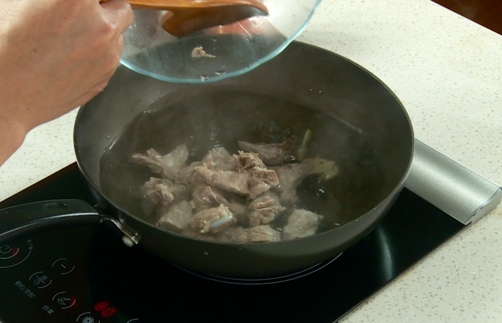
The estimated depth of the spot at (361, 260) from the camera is 587 millimetres.
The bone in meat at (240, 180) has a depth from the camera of 637 millimetres.
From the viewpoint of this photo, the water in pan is 700 millimetres away.
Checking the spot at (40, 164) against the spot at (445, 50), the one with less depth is the spot at (40, 164).
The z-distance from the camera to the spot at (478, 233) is 604 millimetres.
